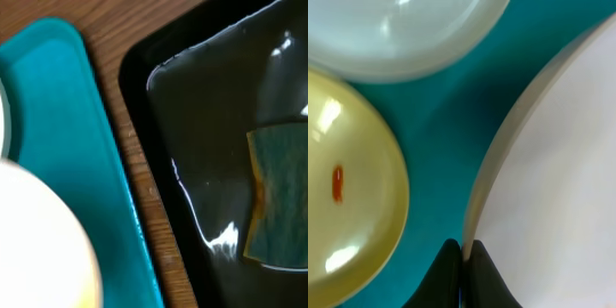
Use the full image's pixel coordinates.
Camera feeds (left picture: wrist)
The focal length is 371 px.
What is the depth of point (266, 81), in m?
0.267
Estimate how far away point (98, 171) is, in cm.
33.3
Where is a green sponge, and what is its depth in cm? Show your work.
Pixel: (291, 195)
Opposite edges: (286, 270), (290, 124)
Apparent size = sqrt((290 - 286)^2 + (270 - 124)^2) = 146 px
True size: about 9.4 cm
Distance from the camera = focal length * true size / apparent size = 371 * 9.4 / 146 = 23.9 cm
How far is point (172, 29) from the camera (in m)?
0.265
